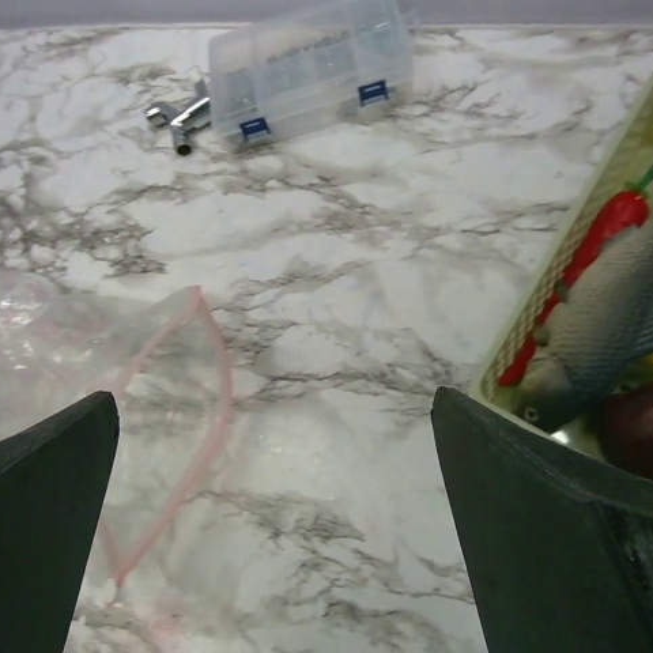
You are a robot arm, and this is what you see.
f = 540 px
[request] Which way should I jog the tool to line it up with the red fake food near 626,210, left or right?
[reply] right
[request] By how much should the gripper move forward to bring its tips level with the red fake food near 626,210? (Unit: m)
[reply] 0.213
